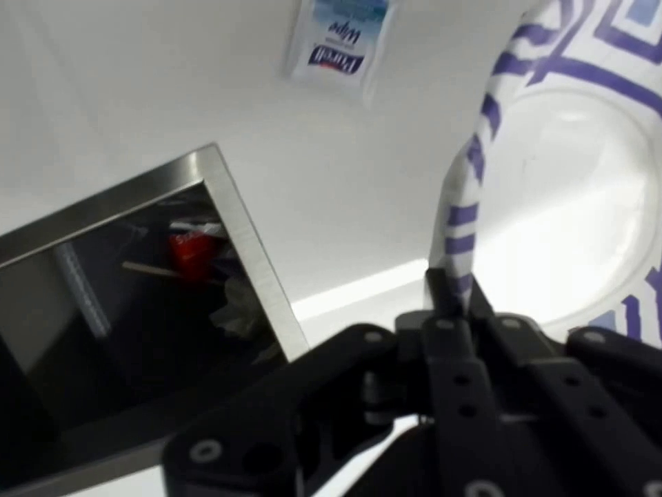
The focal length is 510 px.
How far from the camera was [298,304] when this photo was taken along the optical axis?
328 millimetres

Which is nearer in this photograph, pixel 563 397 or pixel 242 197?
pixel 563 397

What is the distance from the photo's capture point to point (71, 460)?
15.35 inches

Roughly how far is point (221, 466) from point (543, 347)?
74mm

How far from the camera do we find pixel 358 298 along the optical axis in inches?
12.66

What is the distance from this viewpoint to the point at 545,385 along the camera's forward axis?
0.309ft

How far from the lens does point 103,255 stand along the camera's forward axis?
0.342 metres

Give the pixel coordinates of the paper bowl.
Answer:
(600,186)

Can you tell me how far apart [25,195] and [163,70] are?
12.3cm

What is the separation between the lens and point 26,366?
1.369 feet

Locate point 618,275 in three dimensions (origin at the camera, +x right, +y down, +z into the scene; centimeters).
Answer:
(11.0, 1.0, 18.9)

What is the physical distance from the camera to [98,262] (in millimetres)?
346

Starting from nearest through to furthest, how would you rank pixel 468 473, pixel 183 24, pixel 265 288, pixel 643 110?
pixel 468 473, pixel 643 110, pixel 183 24, pixel 265 288

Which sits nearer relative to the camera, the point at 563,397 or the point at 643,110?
the point at 563,397

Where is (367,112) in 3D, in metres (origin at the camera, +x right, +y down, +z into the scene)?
(0.021, -0.078, 0.289)

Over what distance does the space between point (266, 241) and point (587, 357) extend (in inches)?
9.05

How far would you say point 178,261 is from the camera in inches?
13.18

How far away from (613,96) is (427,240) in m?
0.149
